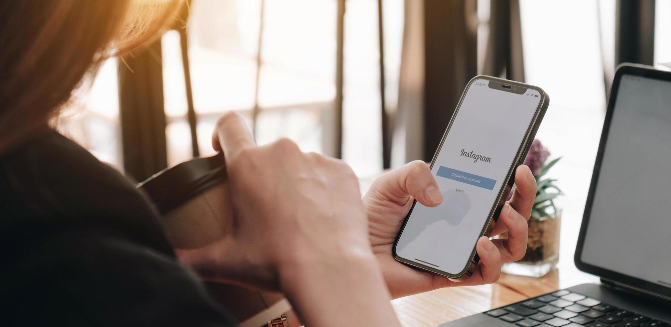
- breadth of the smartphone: 6 centimetres
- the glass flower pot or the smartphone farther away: the glass flower pot
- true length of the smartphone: 16 centimetres
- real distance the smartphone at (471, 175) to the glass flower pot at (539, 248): 13 centimetres
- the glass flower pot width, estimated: 6 centimetres
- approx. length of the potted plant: 11 centimetres
